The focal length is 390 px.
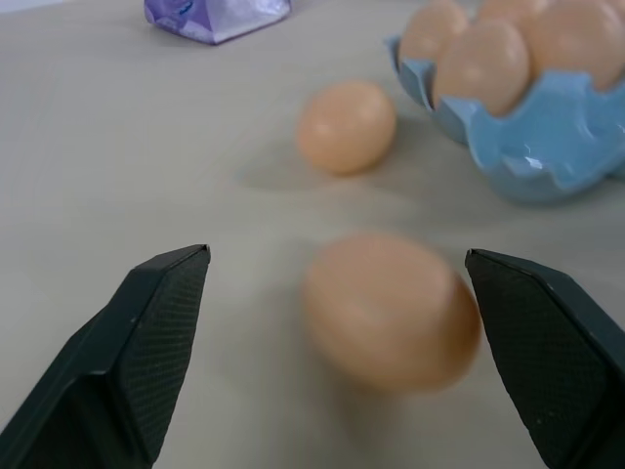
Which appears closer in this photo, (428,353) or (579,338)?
(579,338)

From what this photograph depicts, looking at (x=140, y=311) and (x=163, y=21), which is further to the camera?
(x=163, y=21)

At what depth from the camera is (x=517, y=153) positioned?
0.526 ft

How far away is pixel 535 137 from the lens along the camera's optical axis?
157mm

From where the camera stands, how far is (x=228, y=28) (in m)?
0.347

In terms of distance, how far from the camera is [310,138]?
164 mm

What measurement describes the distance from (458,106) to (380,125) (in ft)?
0.106

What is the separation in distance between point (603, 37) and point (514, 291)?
152mm

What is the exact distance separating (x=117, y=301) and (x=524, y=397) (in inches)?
3.10

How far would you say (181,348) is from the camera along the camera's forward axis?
80 mm

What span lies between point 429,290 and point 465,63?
121mm

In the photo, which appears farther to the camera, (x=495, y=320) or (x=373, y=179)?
(x=373, y=179)

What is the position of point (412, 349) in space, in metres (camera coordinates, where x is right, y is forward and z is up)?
(0.023, 0.088, -0.026)

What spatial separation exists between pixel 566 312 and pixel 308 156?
4.84 inches

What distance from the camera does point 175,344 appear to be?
0.251ft

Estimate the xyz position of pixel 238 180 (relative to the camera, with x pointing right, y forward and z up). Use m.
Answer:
(-0.037, 0.196, 0.028)

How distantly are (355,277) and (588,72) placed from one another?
0.152 m

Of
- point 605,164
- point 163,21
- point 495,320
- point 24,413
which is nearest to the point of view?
point 24,413

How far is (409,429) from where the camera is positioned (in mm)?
97

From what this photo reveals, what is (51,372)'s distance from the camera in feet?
0.190

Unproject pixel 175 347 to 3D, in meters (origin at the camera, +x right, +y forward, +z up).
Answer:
(-0.027, 0.077, -0.022)

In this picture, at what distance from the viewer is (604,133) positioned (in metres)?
0.153

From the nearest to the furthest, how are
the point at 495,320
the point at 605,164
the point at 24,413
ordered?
the point at 24,413 → the point at 495,320 → the point at 605,164
